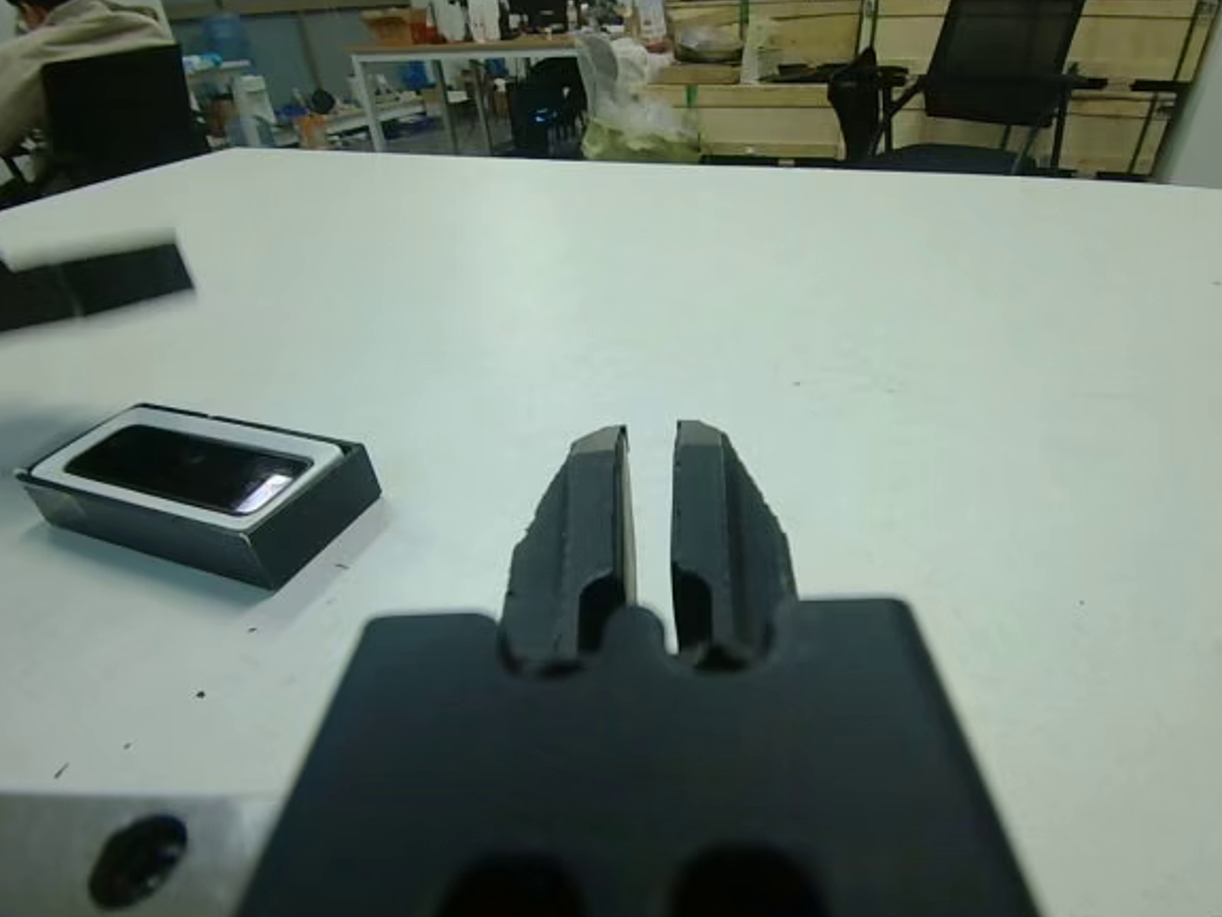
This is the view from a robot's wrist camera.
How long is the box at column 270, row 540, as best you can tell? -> 111 millimetres
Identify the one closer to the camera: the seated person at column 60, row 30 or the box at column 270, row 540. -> The box
